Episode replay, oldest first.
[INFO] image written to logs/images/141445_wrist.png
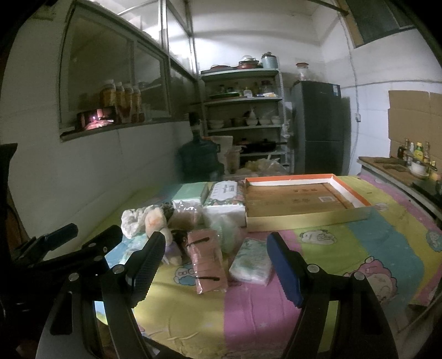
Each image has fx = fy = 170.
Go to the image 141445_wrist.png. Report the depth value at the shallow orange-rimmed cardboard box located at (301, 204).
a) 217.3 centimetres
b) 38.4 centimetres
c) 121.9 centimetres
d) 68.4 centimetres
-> b
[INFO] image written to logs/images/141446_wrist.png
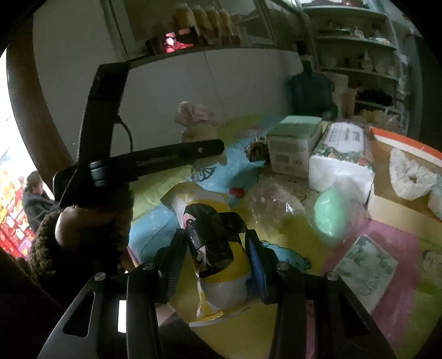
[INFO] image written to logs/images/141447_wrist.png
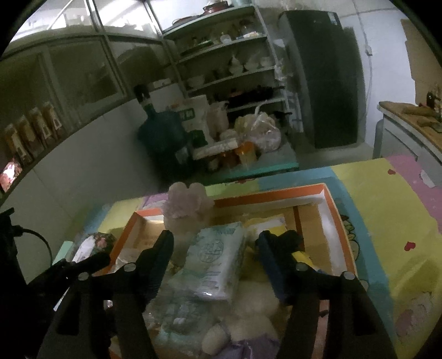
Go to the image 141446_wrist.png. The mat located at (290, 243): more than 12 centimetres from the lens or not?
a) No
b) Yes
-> b
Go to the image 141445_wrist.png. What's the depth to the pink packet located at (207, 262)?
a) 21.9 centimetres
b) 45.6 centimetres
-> a
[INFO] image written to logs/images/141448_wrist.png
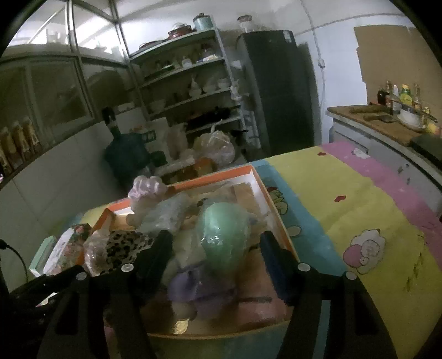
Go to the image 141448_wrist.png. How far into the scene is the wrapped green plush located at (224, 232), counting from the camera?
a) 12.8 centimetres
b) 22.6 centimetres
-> a
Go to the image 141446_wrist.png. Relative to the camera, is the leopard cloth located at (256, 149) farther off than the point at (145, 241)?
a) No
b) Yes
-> b
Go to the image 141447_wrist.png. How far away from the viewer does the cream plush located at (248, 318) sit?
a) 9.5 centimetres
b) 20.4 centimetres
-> a
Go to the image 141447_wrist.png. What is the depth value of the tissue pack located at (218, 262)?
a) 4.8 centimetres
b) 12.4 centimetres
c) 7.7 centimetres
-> b
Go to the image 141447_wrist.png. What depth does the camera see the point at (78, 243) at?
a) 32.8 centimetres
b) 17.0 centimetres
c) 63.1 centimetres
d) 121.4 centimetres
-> a
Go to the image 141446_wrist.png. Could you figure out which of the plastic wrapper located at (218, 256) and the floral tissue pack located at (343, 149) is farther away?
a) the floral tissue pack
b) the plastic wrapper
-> a
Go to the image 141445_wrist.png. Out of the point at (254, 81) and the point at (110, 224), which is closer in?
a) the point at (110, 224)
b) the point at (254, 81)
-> a
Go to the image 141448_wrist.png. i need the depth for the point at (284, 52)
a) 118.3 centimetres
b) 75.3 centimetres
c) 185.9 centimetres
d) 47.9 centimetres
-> a
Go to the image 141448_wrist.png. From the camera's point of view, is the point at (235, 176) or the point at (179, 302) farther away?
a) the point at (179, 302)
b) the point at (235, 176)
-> b
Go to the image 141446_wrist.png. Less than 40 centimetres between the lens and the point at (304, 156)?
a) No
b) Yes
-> b
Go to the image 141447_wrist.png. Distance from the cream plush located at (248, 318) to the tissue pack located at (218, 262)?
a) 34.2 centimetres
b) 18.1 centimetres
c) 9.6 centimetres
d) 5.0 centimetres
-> d
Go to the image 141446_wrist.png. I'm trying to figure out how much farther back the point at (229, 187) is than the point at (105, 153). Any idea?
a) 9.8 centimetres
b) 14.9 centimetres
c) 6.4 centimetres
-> b
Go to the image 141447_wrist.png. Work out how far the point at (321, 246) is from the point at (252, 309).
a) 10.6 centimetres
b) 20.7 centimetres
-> a
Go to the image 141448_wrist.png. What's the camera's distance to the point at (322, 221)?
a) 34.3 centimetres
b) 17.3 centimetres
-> b
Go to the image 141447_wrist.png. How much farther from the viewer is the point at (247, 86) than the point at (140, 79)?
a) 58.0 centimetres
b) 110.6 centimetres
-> a
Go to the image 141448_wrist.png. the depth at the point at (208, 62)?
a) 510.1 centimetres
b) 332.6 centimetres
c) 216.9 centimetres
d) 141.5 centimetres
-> d
